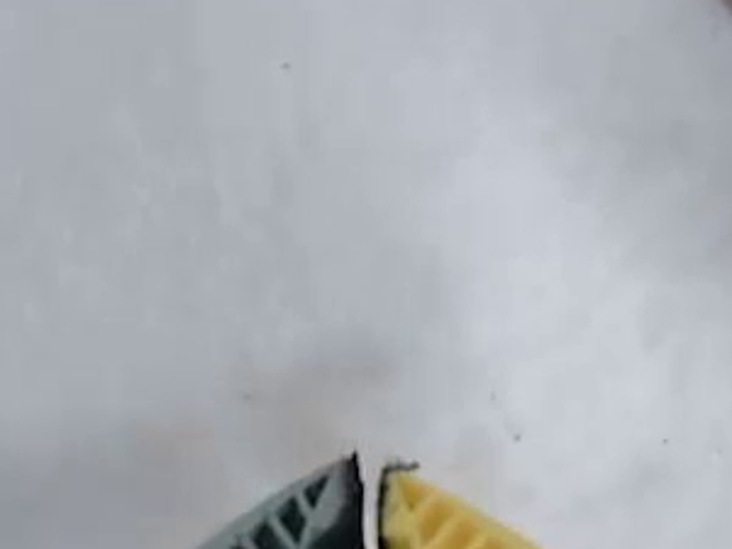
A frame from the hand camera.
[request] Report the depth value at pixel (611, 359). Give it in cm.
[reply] About 16 centimeters
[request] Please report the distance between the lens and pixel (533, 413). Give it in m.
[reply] About 0.15 meters
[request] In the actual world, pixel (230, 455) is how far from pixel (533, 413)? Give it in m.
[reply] About 0.04 meters
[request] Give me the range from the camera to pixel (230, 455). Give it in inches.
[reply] About 6 inches
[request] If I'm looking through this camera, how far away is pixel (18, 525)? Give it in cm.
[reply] About 15 centimeters
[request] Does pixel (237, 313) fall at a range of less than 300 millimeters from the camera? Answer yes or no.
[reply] Yes
